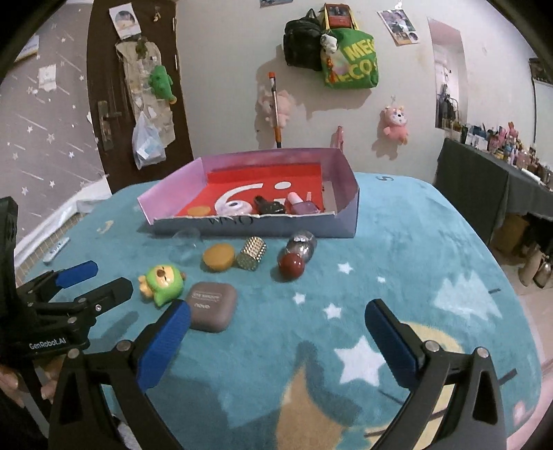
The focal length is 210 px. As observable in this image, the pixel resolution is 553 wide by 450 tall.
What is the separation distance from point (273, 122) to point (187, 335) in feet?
4.038

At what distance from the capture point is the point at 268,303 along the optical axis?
0.623 feet

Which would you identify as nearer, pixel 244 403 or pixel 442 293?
pixel 244 403

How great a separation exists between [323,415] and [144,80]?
1.416 metres

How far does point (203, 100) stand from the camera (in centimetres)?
116.8

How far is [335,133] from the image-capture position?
1186 millimetres

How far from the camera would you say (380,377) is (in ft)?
0.387

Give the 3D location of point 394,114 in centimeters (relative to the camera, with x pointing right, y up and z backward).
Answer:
(69.7, 74.2, -95.0)

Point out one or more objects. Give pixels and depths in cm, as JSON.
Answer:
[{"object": "taupe case", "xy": [212, 305], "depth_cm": 17.0}, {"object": "green wall bag", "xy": [351, 68], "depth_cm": 79.1}, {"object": "shallow red-floored box", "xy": [349, 215], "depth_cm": 23.5}, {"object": "shiny dark-red bottle", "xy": [292, 266], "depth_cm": 20.2}]

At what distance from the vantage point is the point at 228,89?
110.8 cm

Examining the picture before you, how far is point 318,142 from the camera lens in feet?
4.080

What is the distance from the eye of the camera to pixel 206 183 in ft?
1.511

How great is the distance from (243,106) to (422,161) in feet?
4.171

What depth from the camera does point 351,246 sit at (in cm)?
24.5

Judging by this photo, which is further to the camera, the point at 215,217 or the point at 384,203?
the point at 384,203

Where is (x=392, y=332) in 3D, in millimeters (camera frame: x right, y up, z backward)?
(50, -40, -76)

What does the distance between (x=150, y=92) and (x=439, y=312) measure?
55.93 inches

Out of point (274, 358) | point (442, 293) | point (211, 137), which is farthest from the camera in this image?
point (211, 137)
